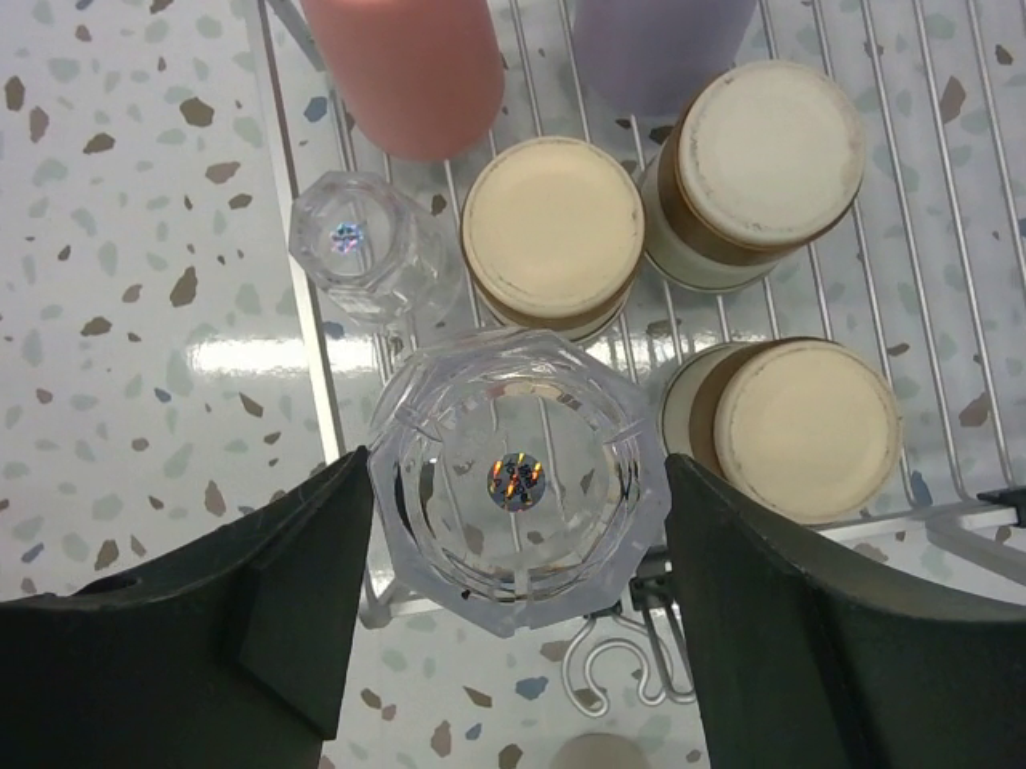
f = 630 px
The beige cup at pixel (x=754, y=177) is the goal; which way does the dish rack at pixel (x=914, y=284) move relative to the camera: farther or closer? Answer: Closer.
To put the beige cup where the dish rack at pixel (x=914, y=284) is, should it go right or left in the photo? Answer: Right.
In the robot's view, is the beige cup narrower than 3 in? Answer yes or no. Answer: Yes.
